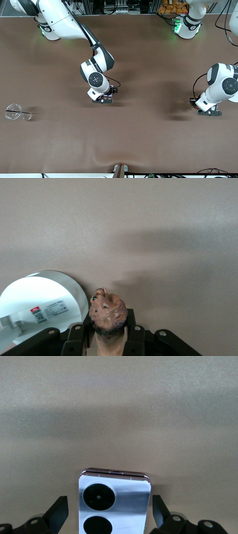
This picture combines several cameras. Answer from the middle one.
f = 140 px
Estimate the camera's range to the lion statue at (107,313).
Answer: ~116 millimeters.
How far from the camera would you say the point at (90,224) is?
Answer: ~203 millimeters.
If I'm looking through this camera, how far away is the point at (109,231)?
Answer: ~204 millimeters.
